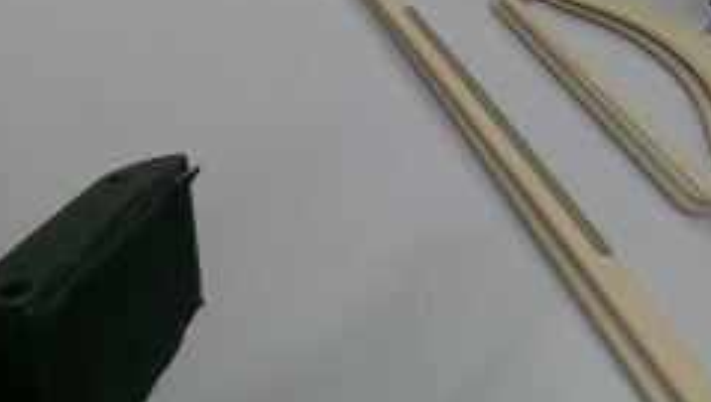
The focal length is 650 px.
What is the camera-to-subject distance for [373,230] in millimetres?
236

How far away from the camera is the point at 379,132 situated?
0.265 metres

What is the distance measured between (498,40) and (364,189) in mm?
110

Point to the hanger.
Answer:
(501,135)

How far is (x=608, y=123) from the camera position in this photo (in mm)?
264

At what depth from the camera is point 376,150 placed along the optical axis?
259 millimetres

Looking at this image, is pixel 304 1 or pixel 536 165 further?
pixel 304 1

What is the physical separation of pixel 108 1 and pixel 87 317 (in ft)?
0.956

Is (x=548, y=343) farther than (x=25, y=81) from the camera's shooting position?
No

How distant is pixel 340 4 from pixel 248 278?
157 millimetres

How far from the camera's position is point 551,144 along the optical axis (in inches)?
10.16

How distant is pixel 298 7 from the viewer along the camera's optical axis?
1.041 ft

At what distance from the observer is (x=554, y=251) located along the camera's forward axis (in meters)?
0.225

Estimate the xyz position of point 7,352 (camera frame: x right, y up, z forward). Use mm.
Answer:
(-33, -14, 65)

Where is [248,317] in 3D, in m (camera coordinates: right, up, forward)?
(-0.034, -0.037, 0.216)

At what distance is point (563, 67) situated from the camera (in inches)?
11.27

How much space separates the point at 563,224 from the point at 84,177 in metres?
0.181

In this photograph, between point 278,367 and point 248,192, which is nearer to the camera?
point 278,367
